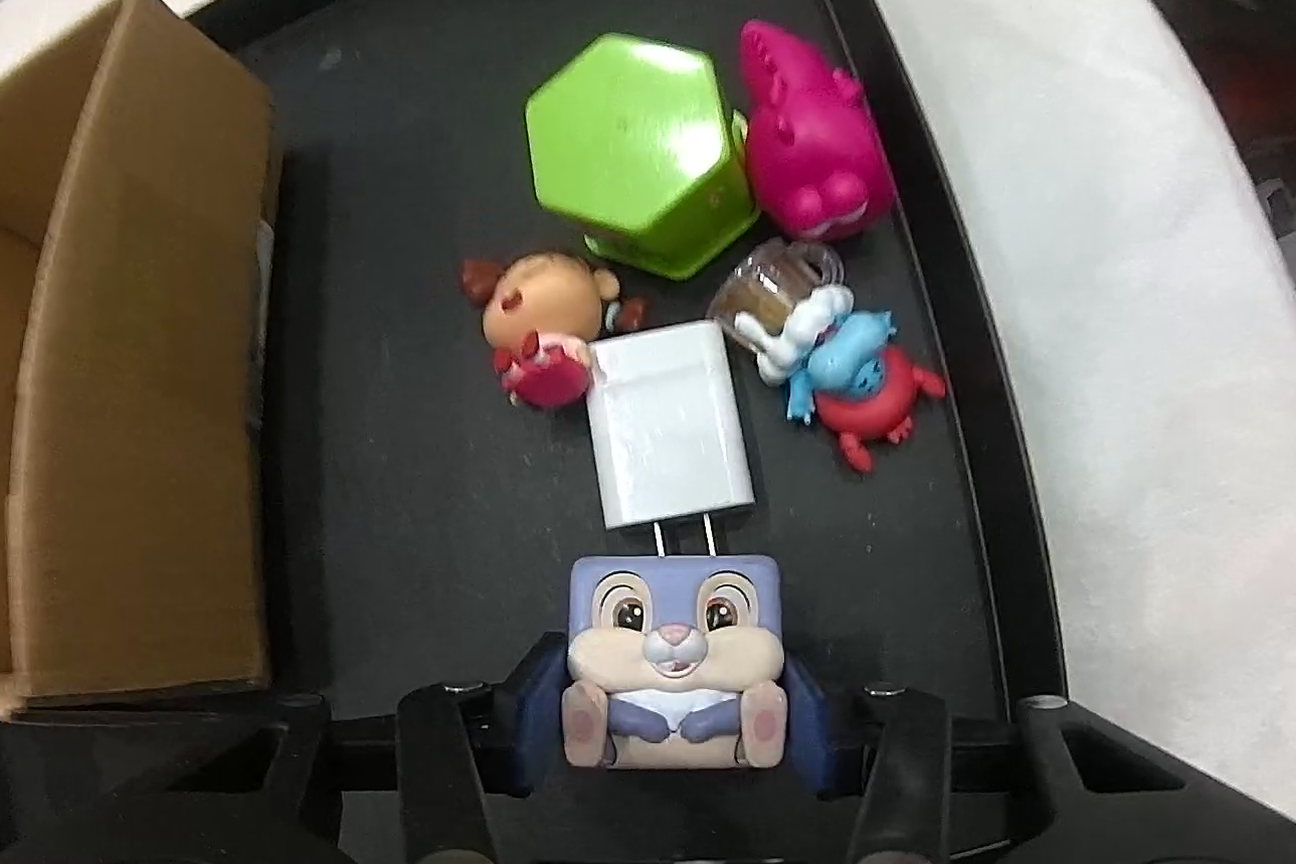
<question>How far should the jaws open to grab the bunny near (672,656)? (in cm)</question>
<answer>4 centimeters</answer>
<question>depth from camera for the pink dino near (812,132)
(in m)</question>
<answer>0.16 meters</answer>
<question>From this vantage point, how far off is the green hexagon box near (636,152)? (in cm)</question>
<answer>15 centimeters</answer>
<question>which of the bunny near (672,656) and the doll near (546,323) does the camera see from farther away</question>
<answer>The doll</answer>
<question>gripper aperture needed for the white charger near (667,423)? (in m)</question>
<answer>0.03 meters</answer>
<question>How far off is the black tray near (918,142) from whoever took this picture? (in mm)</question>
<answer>168 millimeters</answer>
